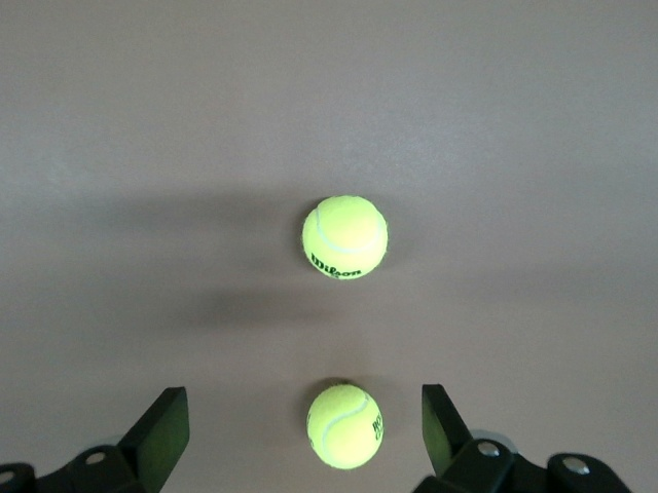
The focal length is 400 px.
The scene depth at the spot at pixel x=535, y=466 is 105 mm.
The spot at pixel x=616, y=477 appears at a camera distance of 93 mm.
The range from the camera to the spot at pixel x=514, y=260 is 362 mm.
From the lens, the spot at pixel x=598, y=19 is about 328 mm away.
